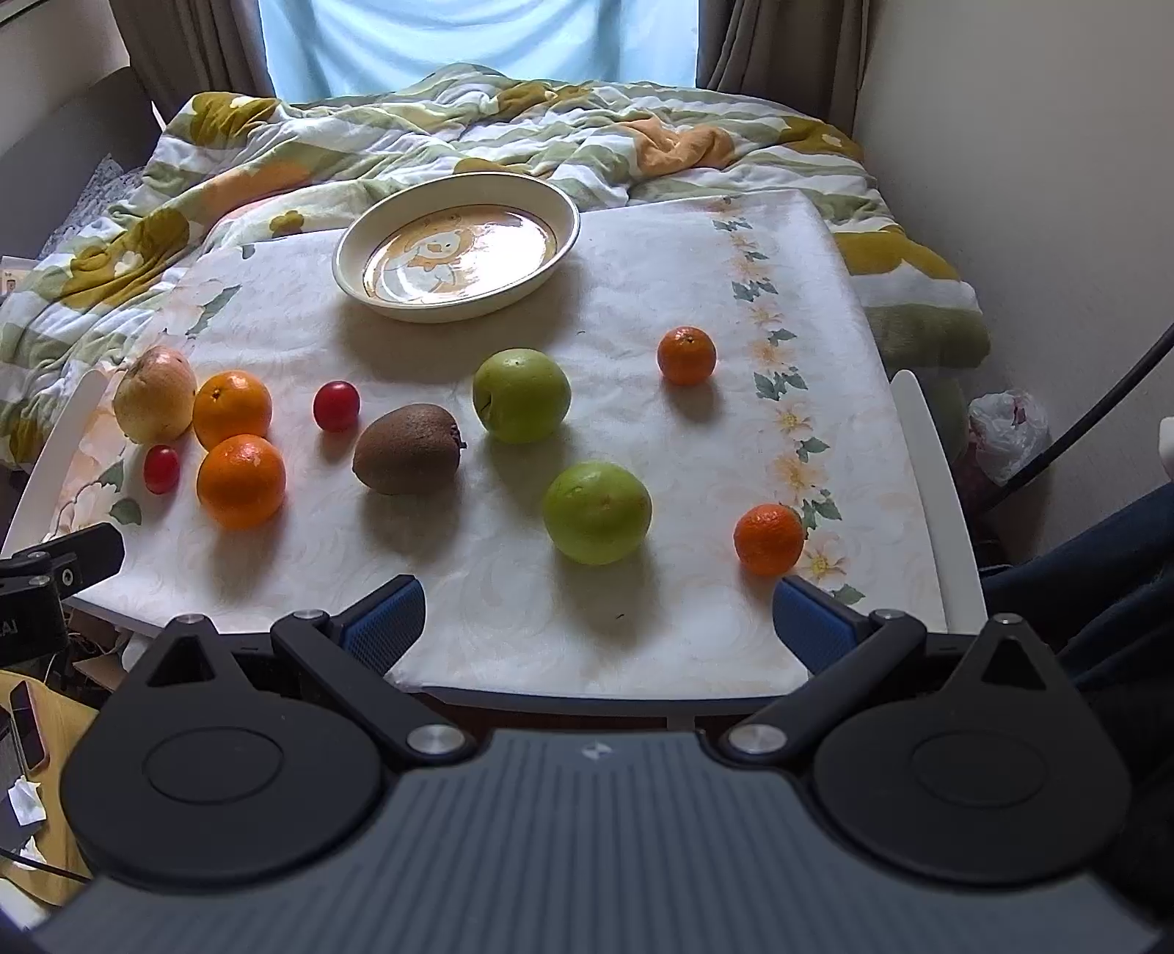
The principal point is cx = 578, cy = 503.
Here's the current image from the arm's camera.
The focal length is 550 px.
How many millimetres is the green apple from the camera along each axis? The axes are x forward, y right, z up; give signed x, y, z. (248, 1, -28)
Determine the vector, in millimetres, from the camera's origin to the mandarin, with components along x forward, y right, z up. (255, 85, -42)
